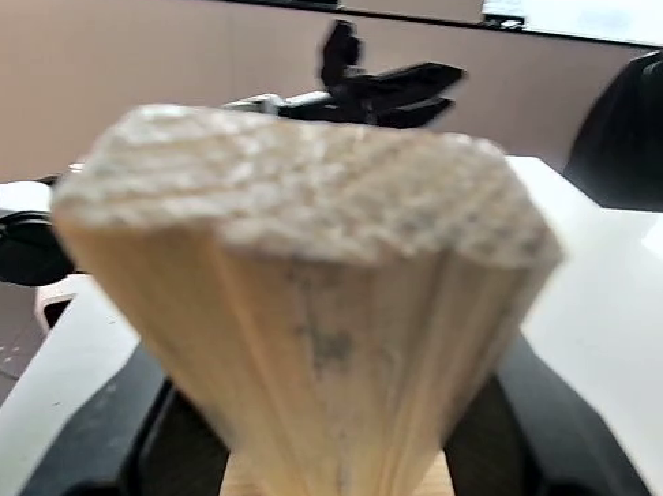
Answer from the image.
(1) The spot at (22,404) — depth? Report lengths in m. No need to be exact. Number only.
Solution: 0.33
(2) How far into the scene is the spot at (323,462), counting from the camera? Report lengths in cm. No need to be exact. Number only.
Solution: 7
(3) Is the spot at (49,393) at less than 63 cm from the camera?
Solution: yep
